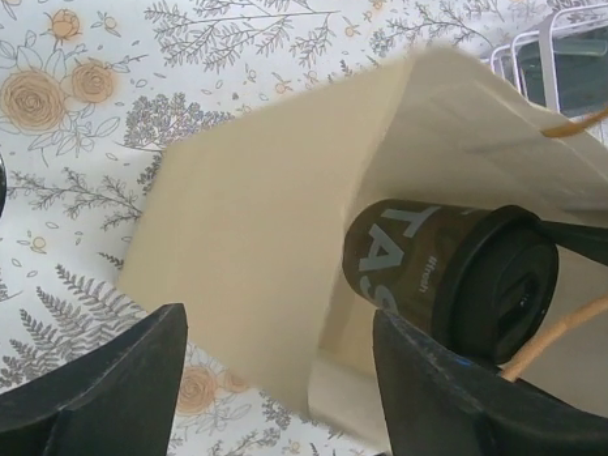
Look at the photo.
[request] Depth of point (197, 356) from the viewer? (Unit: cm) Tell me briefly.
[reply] Point (197, 356) has a depth from the camera of 39.7 cm.
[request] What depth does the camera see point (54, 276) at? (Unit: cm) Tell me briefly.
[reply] The range from the camera to point (54, 276) is 34.1 cm.
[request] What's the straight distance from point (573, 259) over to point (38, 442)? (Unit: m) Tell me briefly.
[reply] The Euclidean distance from point (573, 259) to point (38, 442) measures 0.283 m.
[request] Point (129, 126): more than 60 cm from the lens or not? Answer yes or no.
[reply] no
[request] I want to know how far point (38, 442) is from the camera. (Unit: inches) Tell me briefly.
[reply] The camera sees point (38, 442) at a depth of 2.4 in.
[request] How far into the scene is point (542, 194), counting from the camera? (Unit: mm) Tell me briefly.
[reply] Point (542, 194) is at a depth of 250 mm.
